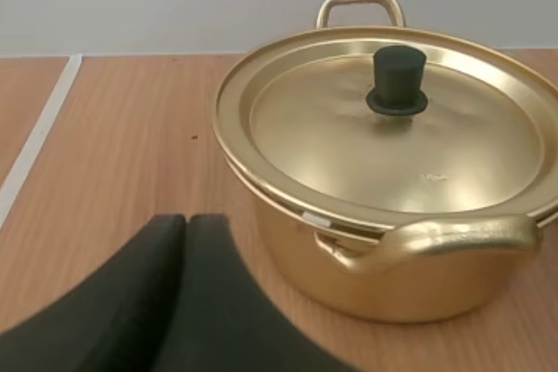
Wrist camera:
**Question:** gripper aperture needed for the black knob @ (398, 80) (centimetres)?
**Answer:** Around 2.1 centimetres.

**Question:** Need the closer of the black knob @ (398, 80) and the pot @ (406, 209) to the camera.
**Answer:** The pot.

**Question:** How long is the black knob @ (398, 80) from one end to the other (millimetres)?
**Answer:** Around 31 millimetres.

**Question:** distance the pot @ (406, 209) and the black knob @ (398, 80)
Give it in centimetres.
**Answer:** Around 6.3 centimetres.

